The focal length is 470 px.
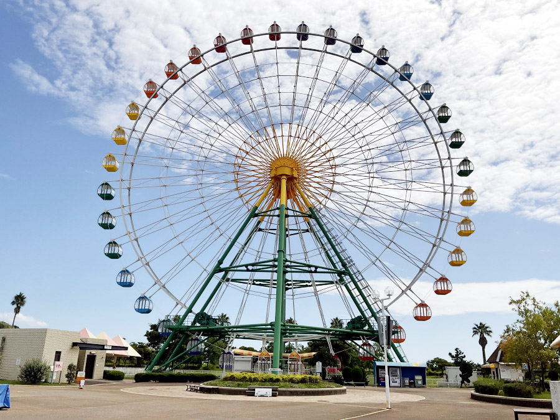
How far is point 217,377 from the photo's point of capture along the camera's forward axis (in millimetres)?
38156

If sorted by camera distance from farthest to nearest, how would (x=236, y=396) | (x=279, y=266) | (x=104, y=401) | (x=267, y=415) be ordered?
(x=279, y=266)
(x=236, y=396)
(x=104, y=401)
(x=267, y=415)

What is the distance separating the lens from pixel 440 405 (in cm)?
1950

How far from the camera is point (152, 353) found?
214 feet

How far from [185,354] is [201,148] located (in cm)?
1534

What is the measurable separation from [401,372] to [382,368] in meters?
2.07

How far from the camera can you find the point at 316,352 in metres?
49.6

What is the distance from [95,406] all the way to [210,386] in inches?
328

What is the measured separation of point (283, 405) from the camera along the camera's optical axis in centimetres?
1725

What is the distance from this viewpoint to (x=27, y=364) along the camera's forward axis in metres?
29.9

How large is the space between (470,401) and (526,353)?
12.4 ft

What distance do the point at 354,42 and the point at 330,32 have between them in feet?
5.98

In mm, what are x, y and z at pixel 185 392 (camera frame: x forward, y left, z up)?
(23344, 4659, -9041)

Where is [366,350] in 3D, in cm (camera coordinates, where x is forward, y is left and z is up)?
(3466, -632, -1027)

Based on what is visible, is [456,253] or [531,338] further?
[456,253]

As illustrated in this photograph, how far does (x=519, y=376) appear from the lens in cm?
4628

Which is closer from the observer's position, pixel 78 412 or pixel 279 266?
pixel 78 412

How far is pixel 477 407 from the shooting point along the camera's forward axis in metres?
18.9

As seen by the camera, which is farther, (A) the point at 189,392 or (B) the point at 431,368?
(B) the point at 431,368

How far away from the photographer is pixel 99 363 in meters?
41.1

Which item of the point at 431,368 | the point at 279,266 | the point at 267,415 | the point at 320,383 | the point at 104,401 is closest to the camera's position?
the point at 267,415

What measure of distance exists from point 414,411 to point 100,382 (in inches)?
1085

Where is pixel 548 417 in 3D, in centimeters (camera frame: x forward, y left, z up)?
(1461, -830, -643)
